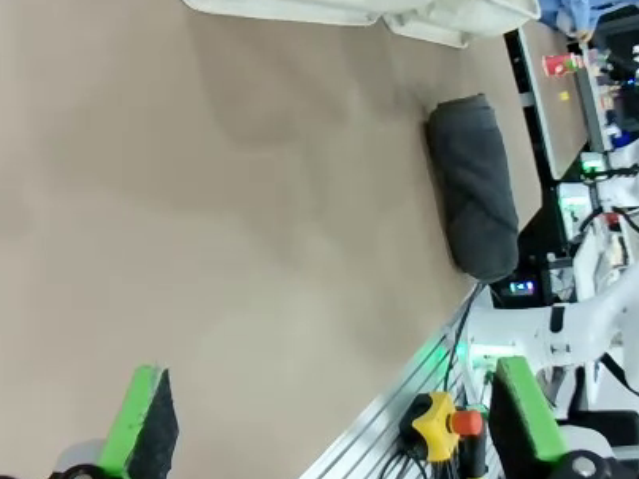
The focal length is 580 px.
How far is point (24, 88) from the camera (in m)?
0.244
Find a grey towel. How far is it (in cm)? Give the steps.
Position in the image: (473, 184)
Edge pixels: (453, 98), (494, 281)
Size in pixels = √((494 - 453)² + (281 - 98)²) = 188 px
True size ≈ 21.1 cm
Depth = focal length × true size / size in pixels = 580 × 21.1 / 188 = 65.1 cm
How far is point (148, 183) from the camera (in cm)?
30.2
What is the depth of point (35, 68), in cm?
25.0
